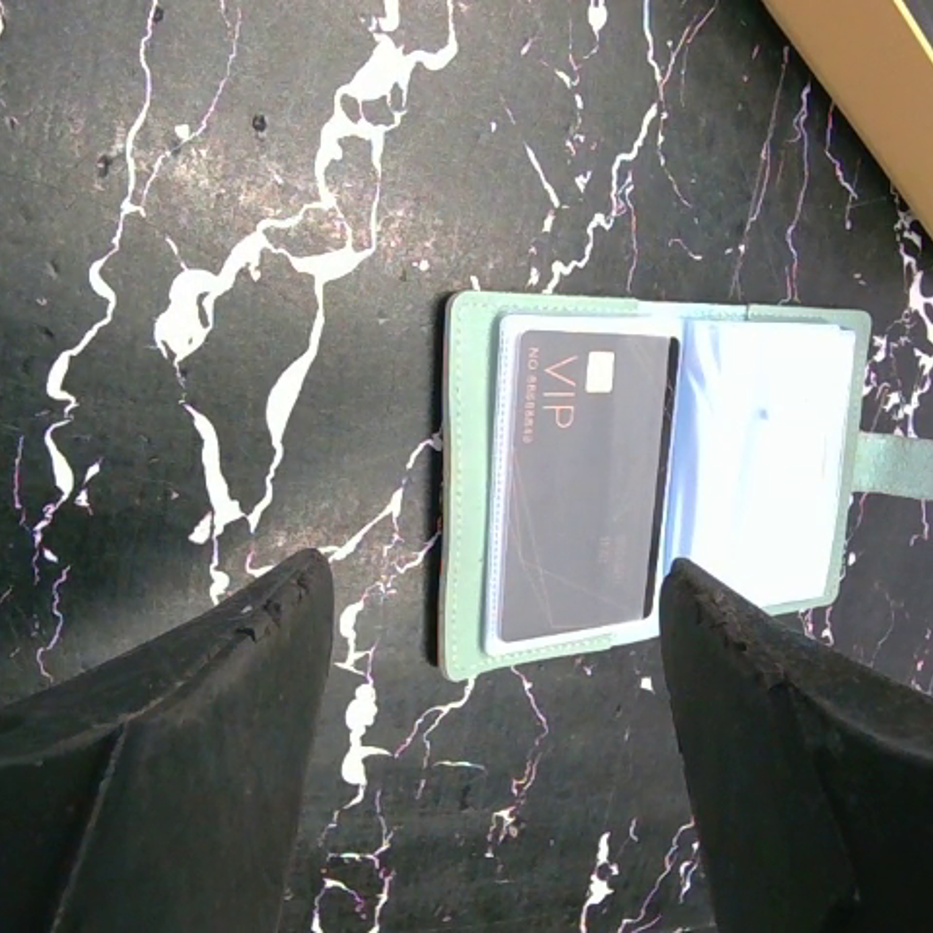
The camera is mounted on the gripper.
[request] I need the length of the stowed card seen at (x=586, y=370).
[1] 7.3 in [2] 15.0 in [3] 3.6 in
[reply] 3
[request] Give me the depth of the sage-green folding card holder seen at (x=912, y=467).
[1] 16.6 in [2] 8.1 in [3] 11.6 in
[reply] 3
